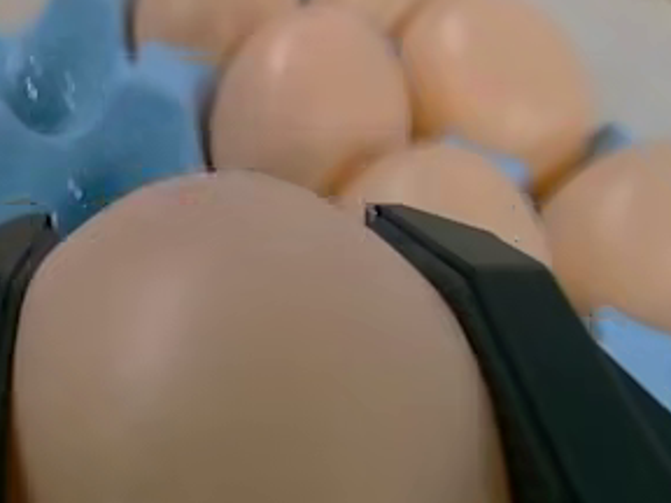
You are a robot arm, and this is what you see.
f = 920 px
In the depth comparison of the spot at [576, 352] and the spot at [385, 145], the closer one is the spot at [576, 352].
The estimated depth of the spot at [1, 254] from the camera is 0.078 m.
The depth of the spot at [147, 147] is 0.198 m.
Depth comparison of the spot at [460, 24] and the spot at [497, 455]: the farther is the spot at [460, 24].
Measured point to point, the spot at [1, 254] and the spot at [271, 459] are 0.033 m apart.
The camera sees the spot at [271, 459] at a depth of 0.062 m.
